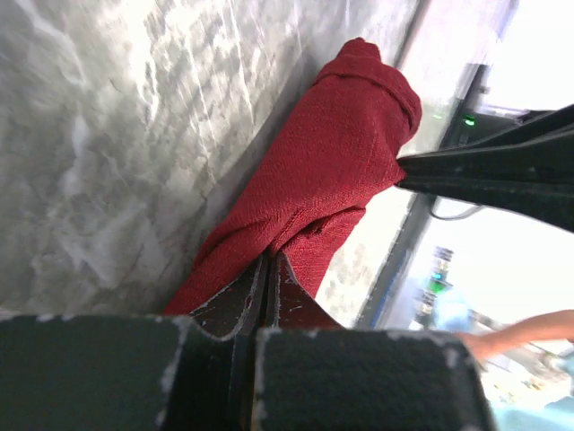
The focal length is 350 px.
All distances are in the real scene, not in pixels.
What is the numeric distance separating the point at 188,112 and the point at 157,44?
2.0 centimetres

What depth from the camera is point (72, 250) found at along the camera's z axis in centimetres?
8.6

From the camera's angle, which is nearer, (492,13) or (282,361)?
(282,361)

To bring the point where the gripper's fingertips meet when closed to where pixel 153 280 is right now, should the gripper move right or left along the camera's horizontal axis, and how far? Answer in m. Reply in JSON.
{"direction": "left", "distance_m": 0.036}

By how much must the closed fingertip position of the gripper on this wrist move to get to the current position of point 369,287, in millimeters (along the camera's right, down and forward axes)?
(90, 52, 201)

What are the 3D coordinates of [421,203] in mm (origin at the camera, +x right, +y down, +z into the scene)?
(162, -17, 419)

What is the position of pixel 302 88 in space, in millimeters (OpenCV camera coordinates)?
(7, -54, 148)

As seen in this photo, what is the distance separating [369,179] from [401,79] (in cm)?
3.9

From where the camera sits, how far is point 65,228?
83 mm

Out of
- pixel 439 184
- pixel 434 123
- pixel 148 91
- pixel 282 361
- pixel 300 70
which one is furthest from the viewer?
pixel 434 123

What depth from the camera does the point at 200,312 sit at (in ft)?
0.272

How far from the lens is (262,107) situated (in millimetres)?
129

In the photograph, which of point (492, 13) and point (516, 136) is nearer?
point (516, 136)

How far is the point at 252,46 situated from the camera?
0.379 ft

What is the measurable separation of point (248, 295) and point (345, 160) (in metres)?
0.057

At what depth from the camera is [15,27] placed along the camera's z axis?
2.54 inches

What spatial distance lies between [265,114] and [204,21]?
41 millimetres

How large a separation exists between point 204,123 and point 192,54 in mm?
20

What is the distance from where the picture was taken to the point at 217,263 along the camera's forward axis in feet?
0.388

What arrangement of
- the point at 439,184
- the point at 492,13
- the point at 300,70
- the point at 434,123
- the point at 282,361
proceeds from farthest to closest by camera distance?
the point at 492,13 → the point at 434,123 → the point at 300,70 → the point at 439,184 → the point at 282,361

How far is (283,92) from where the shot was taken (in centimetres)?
13.8

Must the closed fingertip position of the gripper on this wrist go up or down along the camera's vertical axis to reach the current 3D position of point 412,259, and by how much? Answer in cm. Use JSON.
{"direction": "down", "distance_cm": 3.9}

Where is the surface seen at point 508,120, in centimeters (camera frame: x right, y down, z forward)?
(27.2, -11.8, 42.3)

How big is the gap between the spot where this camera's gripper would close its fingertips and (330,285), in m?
0.113

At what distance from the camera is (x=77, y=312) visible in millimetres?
93

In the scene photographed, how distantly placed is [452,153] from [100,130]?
10.4 cm

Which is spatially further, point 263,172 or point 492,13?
point 492,13
